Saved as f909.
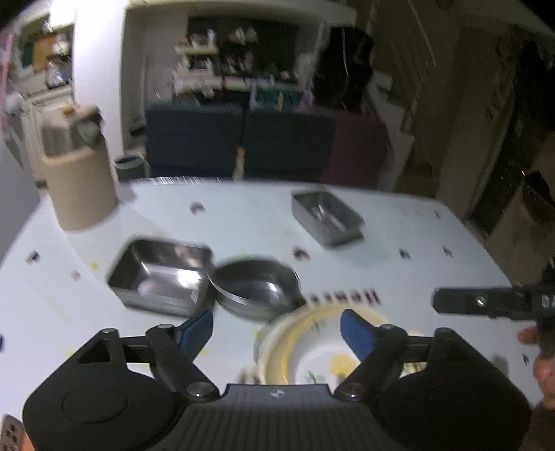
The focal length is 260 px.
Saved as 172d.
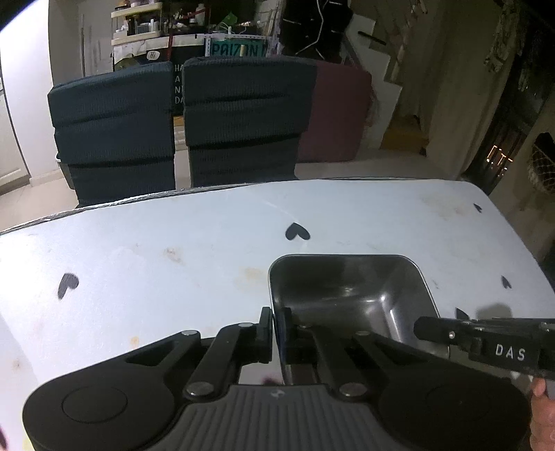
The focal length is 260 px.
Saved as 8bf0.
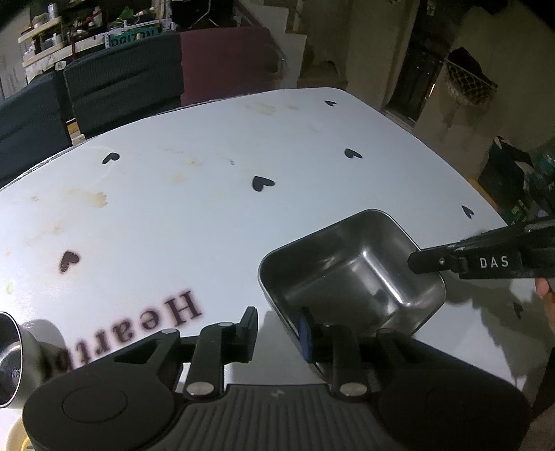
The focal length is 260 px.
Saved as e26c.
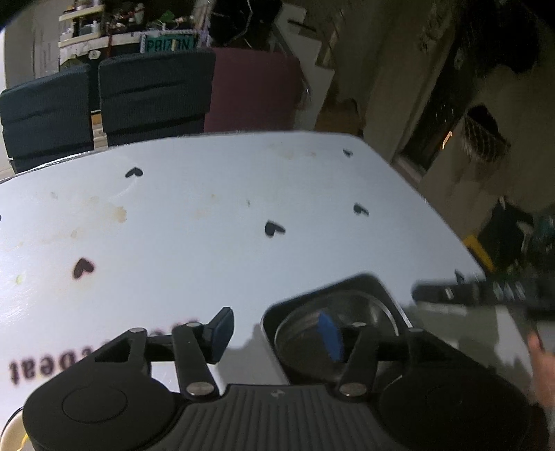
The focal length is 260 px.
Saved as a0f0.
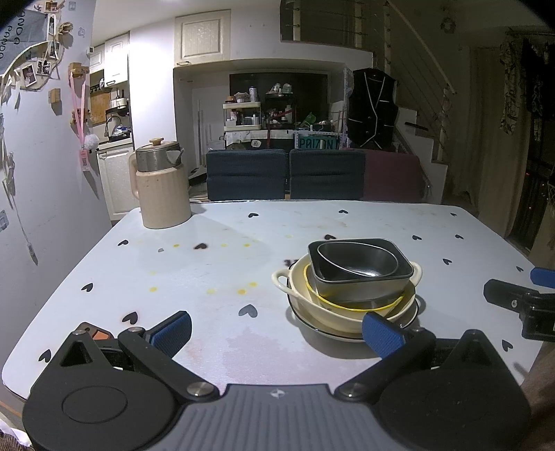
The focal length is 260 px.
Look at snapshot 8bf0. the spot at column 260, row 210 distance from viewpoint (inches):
10.1
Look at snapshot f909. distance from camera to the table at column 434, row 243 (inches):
21.0
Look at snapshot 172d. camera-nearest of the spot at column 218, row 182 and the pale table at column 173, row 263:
pale table at column 173, row 263
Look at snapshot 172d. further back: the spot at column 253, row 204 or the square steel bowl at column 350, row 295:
spot at column 253, row 204
